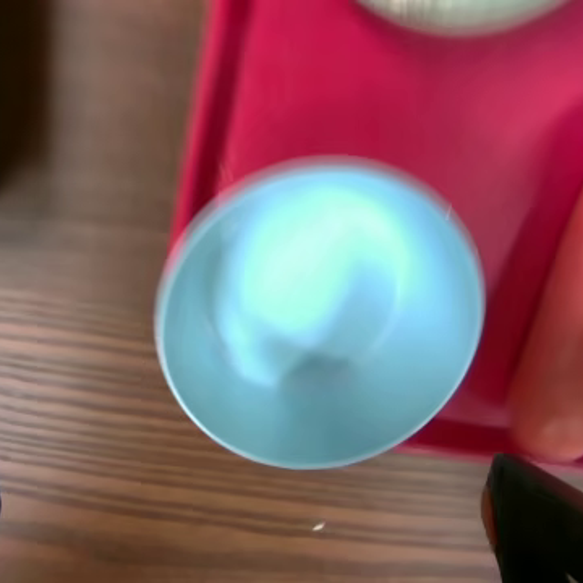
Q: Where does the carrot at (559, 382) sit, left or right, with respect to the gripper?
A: Horizontally, the carrot at (559, 382) is offset from the gripper to the right.
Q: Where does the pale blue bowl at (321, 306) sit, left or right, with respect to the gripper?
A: Horizontally, the pale blue bowl at (321, 306) is offset from the gripper to the right.
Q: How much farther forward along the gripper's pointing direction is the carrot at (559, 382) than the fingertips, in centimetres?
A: Projected onto the approach axis, the distance from the fingertips to the carrot at (559, 382) comes to 11.5 cm.
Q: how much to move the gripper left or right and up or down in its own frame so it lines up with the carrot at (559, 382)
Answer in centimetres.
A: In the end effector's frame, pointing the fingers straight at the carrot at (559, 382) calls for a shift of 13.6 cm to the right and 6.2 cm down.
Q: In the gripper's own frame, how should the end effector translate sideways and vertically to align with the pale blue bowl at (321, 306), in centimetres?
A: To line the gripper up with the pale blue bowl at (321, 306) in its own frame, it should move 3.5 cm to the right and 3.7 cm down.
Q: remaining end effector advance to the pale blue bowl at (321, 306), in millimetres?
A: To be level with the pale blue bowl at (321, 306), the gripper must still advance 138 mm.
